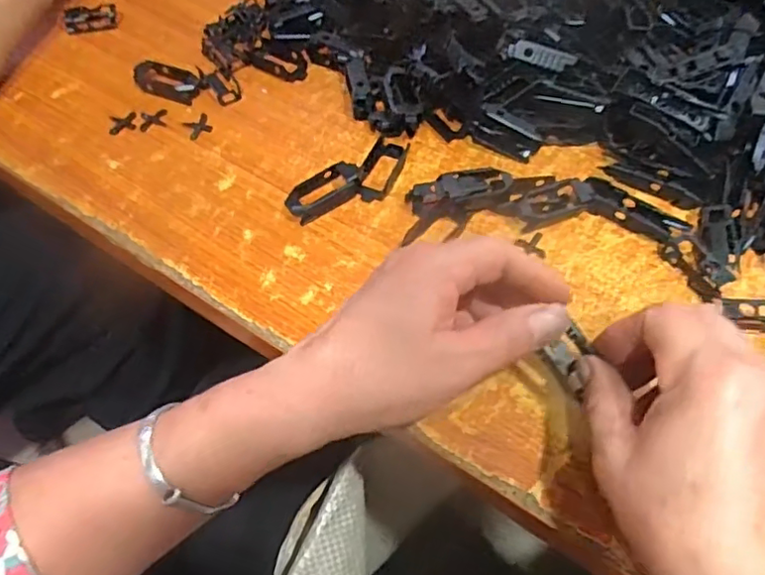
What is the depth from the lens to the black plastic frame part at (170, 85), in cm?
42.0
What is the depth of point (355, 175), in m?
0.37
